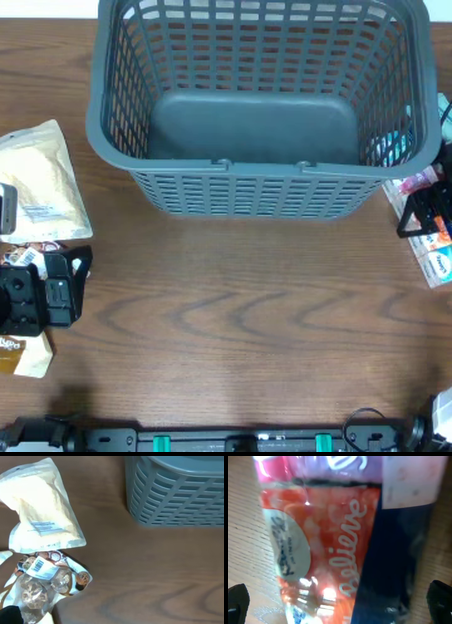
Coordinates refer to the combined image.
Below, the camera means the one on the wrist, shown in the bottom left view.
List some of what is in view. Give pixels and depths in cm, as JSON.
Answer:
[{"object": "cream pouch", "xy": [39, 507], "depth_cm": 44.5}]

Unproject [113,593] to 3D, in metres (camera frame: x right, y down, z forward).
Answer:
(0.003, 0.109, 0.429)

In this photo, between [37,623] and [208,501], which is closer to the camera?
[208,501]

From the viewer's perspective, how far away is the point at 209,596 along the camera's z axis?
443 mm

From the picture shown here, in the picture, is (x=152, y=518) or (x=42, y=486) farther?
(x=42, y=486)

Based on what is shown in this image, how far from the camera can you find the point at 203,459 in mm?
528

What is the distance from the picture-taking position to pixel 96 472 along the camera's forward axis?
0.509m

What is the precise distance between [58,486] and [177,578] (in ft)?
1.073

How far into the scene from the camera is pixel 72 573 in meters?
0.412

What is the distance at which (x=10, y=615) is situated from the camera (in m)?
0.089

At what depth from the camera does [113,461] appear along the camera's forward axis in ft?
1.717

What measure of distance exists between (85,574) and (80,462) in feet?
0.892

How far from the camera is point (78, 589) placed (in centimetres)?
39.9

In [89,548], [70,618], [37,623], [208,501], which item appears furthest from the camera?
[89,548]

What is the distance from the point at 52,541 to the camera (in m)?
0.424

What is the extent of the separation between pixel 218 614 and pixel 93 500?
0.368 meters

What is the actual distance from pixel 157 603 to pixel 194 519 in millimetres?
186

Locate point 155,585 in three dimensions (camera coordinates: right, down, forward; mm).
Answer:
(91, 95, 441)
